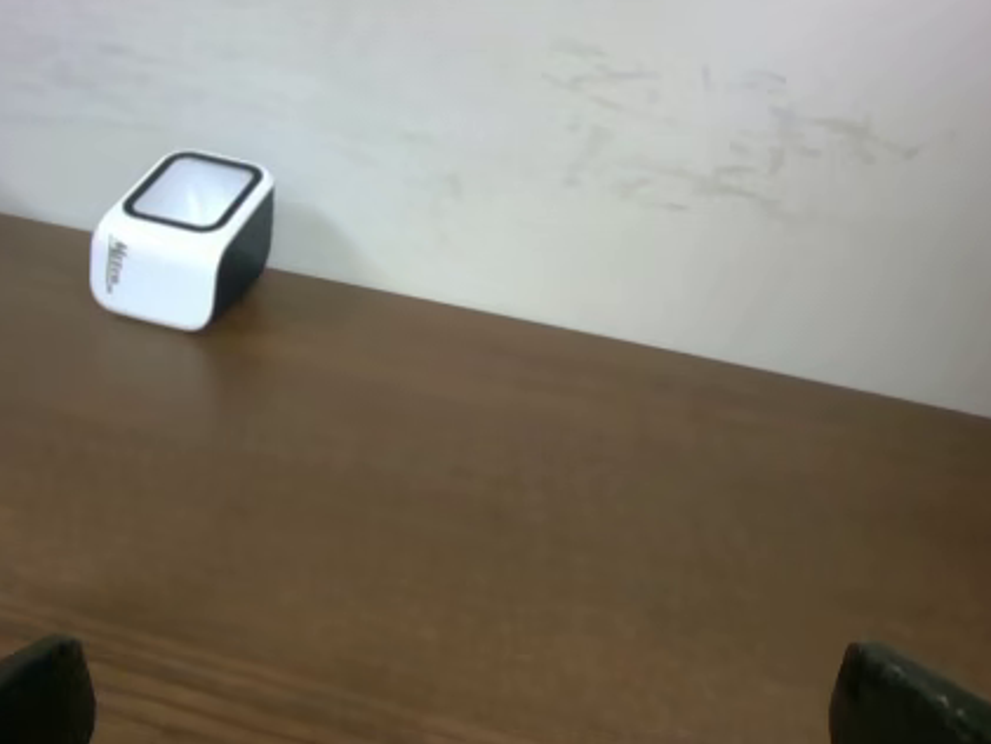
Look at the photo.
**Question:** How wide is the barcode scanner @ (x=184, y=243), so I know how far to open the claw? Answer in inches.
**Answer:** 4.6 in.

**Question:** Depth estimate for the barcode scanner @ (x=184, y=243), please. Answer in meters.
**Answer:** 0.495 m.

